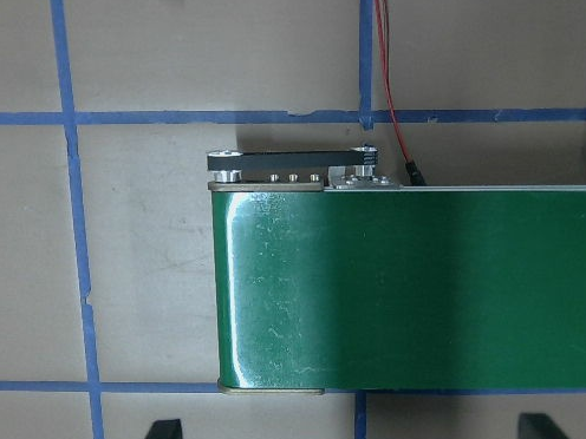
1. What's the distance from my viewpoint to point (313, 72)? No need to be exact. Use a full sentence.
From the viewpoint of this photo, point (313, 72) is 43 centimetres away.
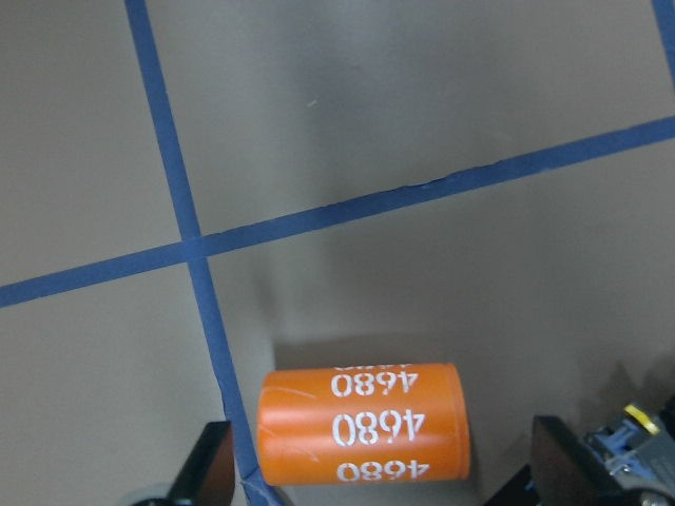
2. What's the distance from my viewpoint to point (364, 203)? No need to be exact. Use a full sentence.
From the viewpoint of this photo, point (364, 203) is 23 centimetres away.
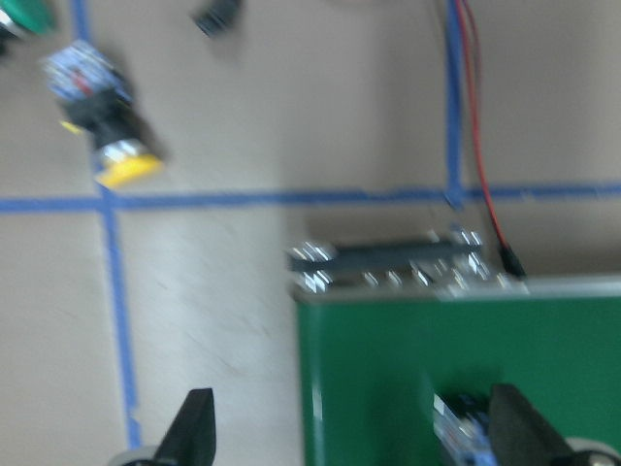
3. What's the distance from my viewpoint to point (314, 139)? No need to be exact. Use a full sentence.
From the viewpoint of this photo, point (314, 139) is 31 centimetres away.
